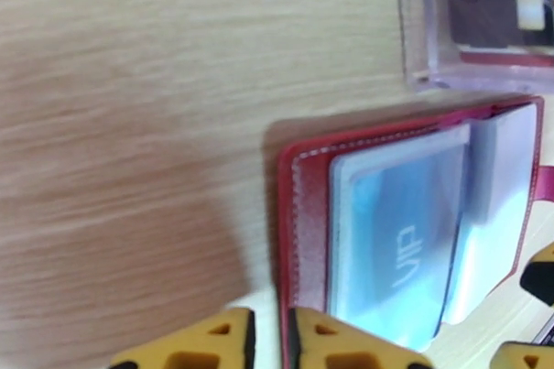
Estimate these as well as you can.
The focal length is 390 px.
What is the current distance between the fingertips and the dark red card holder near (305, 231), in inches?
Approximately 1 inch

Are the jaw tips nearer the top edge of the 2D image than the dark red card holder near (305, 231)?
No

